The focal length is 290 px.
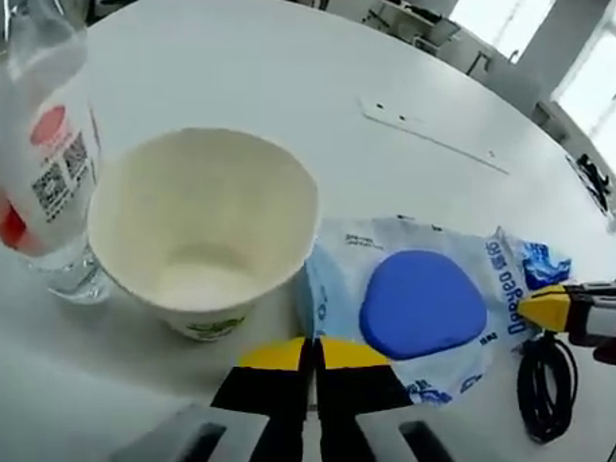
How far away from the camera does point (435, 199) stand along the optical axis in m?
0.259

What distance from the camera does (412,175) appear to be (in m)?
0.269

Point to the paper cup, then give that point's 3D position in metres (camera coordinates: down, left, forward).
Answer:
[203,230], at (0.000, 0.049, 0.128)

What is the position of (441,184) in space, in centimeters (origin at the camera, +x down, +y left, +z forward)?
(-4.8, -14.4, 27.9)

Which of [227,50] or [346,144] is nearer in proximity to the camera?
[346,144]

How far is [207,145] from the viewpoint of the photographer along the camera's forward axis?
3.92 inches

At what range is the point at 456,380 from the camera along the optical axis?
5.81 inches

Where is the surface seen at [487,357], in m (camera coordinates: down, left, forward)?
(0.096, -0.131, 0.165)

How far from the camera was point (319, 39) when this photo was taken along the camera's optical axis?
44.1cm

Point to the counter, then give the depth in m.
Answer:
[237, 69], 0.287 m

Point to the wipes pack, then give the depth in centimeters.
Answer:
(418, 304), 16.1 centimeters

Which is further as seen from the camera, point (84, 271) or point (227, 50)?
point (227, 50)

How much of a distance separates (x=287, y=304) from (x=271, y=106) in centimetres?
19.7

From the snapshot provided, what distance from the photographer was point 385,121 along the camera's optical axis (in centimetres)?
31.6

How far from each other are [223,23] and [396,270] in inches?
18.46

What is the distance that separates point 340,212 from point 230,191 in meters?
0.110

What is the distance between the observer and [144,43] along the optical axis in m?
0.273

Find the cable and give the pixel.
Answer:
(542,371)

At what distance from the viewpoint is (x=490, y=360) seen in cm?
16.6

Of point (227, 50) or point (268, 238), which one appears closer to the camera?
point (268, 238)

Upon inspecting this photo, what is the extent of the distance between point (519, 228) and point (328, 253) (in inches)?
11.52
